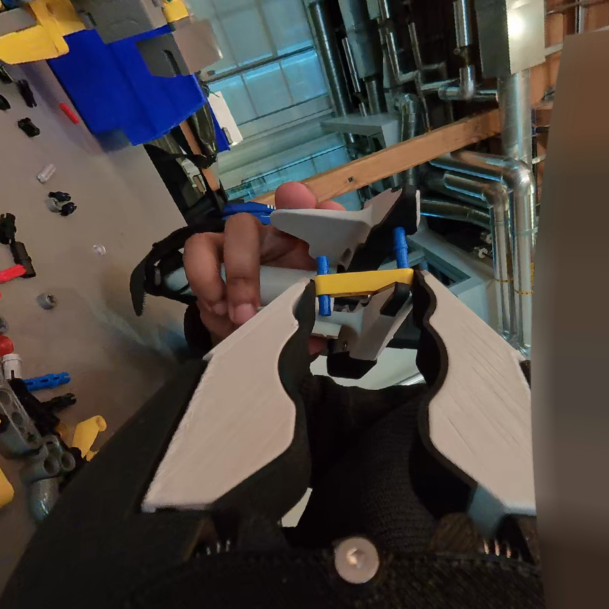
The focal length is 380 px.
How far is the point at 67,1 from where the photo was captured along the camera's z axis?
25.3 centimetres

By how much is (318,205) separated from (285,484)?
161 millimetres

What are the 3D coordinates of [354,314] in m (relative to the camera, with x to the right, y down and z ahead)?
(0.023, 0.005, 0.165)

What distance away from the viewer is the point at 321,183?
289.4cm

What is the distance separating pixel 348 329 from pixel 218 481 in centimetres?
11.2

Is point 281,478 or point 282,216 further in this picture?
point 282,216

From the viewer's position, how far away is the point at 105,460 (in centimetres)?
7.5

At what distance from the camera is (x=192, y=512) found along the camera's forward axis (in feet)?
0.210

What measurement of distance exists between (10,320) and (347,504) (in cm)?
25.3

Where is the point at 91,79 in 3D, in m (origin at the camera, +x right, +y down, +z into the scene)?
(-0.173, -0.188, 0.359)

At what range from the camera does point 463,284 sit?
10.914ft

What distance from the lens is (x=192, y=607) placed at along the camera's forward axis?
0.049 m

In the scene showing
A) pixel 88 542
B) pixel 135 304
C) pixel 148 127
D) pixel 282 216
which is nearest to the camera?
pixel 88 542

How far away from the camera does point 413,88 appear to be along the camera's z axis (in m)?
4.088

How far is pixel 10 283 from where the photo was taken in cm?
18.4

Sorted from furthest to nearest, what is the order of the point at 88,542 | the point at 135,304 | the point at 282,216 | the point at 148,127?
the point at 148,127
the point at 135,304
the point at 282,216
the point at 88,542

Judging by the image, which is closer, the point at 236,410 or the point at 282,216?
the point at 236,410

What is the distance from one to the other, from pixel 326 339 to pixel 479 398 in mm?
136

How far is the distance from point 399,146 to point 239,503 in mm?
3167

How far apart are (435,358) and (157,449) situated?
0.212 feet

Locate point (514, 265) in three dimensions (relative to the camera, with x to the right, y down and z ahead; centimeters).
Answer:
(162.1, -30.1, 270.9)

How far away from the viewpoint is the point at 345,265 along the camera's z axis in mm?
211

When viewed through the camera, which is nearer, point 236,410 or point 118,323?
point 236,410
